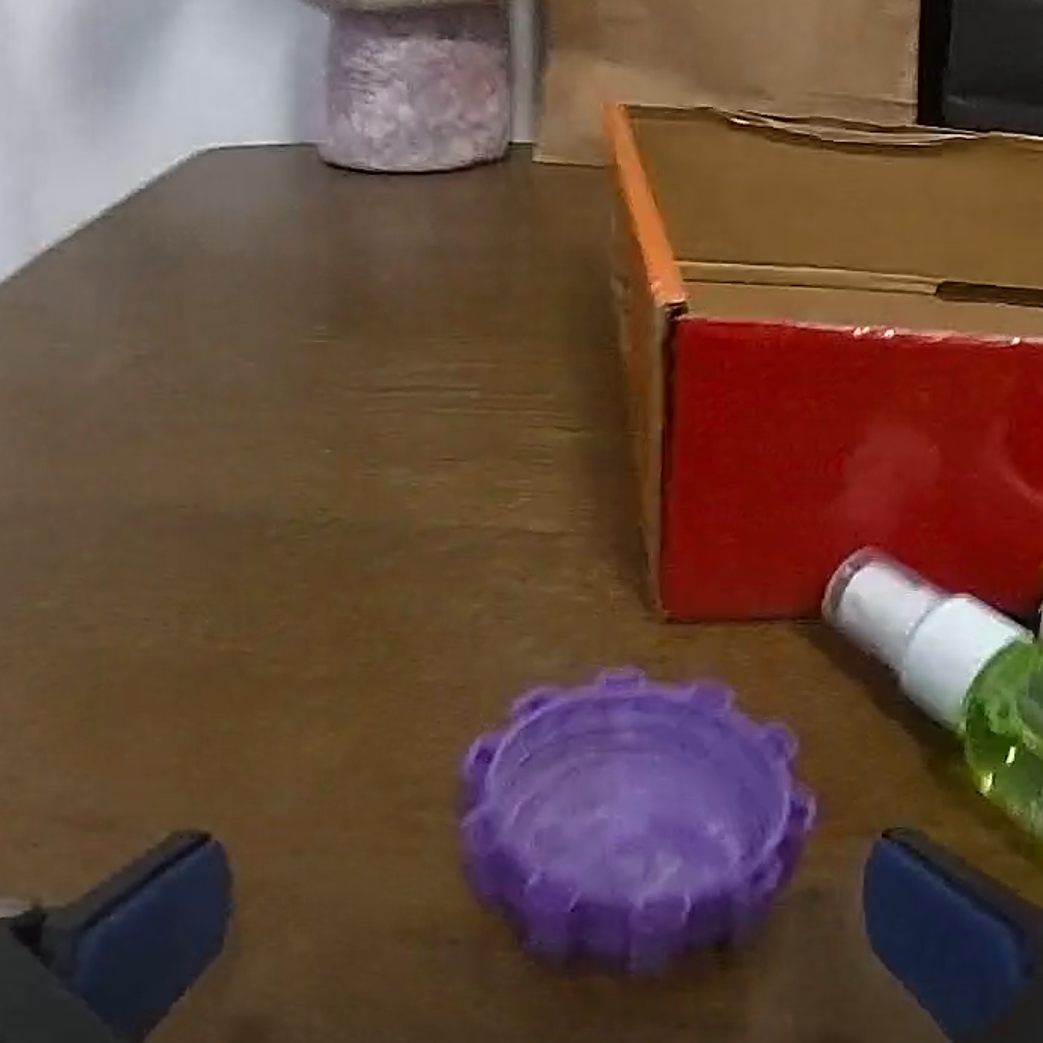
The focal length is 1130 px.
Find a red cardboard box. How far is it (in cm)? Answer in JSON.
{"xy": [971, 353], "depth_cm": 20.5}
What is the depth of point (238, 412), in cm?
33.2
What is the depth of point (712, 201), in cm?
41.3
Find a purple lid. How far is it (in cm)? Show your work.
Position in the image: (635, 823)
Edge pixels: (461, 796), (801, 845)
Span in the image = √((801 - 461)² + (845 - 796)²) = 344 px
Real span ≈ 5.3 cm
Depth = focal length · real span / span in the image = 1130 · 5.3 / 344 = 17.4 cm
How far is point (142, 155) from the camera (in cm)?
69.9
